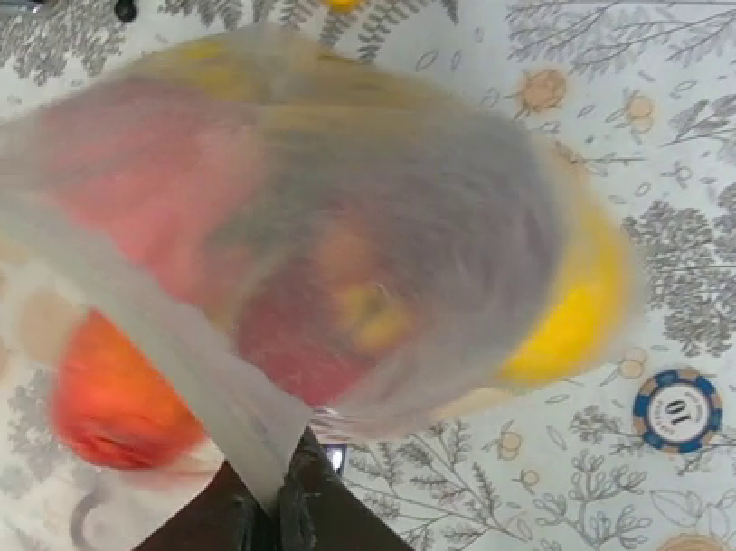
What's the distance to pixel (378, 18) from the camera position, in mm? 381 mm
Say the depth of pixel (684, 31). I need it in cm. 38.3 cm
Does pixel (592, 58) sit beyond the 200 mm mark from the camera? yes
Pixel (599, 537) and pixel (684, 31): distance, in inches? 9.4 in
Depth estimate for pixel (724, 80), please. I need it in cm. 38.3 cm
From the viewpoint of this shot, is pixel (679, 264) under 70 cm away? yes
